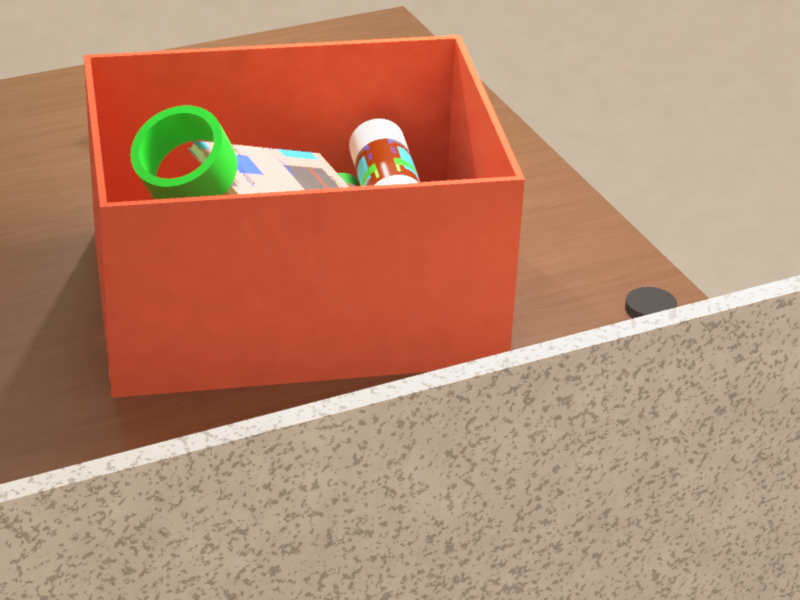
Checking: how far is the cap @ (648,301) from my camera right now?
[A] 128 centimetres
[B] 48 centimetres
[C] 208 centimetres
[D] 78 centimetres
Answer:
C
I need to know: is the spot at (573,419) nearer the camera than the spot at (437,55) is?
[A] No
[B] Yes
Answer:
B
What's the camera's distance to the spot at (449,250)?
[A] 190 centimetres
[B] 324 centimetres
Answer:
A
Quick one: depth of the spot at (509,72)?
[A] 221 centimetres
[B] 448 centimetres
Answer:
B
